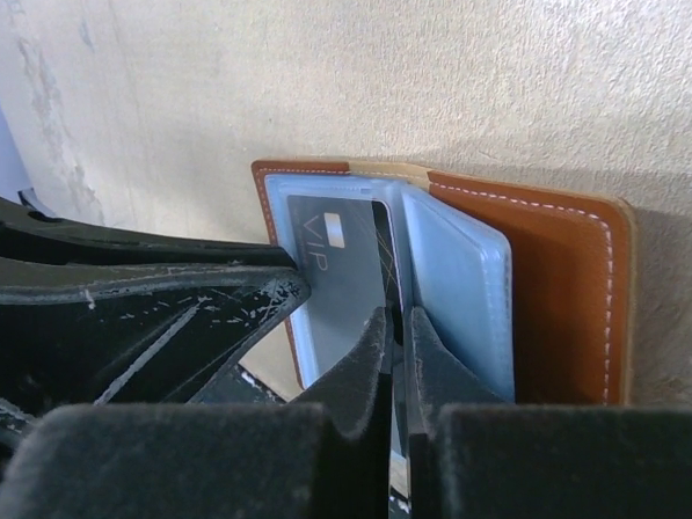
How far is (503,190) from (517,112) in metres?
0.017

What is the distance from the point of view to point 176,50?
0.222 metres

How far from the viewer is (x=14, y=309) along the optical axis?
0.139 metres

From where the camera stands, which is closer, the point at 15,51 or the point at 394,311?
the point at 394,311

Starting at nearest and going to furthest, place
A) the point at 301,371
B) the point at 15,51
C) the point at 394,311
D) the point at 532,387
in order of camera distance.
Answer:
the point at 532,387
the point at 394,311
the point at 301,371
the point at 15,51

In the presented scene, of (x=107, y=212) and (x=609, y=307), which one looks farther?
(x=107, y=212)

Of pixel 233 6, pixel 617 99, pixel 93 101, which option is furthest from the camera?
pixel 93 101

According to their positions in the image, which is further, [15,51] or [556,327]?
[15,51]

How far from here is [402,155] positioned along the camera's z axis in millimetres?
142

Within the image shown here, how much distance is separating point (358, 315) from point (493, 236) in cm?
6.9

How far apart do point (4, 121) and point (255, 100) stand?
1.807 ft

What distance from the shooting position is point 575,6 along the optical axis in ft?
0.300

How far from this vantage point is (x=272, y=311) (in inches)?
6.73

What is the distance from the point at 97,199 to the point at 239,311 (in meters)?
0.301

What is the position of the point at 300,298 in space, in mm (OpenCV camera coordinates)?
(-15, 13, 177)

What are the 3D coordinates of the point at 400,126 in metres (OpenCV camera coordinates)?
(0.015, -0.037, 0.138)

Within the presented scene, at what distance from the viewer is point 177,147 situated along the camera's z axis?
25.9cm

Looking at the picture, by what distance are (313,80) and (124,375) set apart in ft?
0.348

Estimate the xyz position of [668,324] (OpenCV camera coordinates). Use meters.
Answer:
(0.068, 0.014, 0.099)

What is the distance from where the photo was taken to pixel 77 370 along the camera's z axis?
15.2cm

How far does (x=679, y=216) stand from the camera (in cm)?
9.0

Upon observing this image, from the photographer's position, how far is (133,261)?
16.7 centimetres

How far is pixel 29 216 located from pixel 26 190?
21.97 inches
